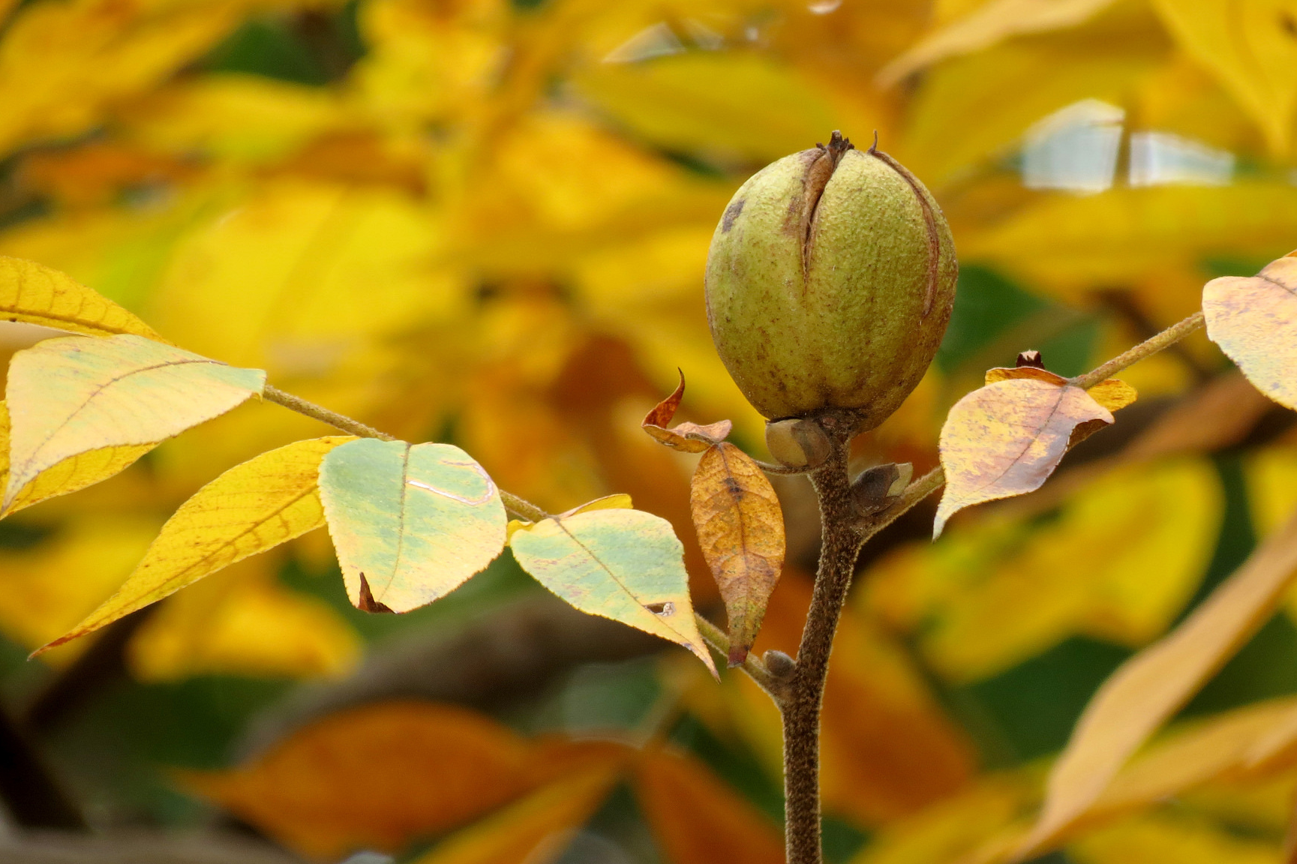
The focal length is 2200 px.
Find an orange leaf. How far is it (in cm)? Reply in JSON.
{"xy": [1198, 647], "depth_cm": 38.7}
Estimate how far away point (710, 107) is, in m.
0.578
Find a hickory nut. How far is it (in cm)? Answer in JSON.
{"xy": [830, 283], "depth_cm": 27.6}
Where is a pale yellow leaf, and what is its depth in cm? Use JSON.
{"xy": [223, 526], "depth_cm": 26.7}
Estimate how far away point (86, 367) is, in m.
0.260
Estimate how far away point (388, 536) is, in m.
0.251
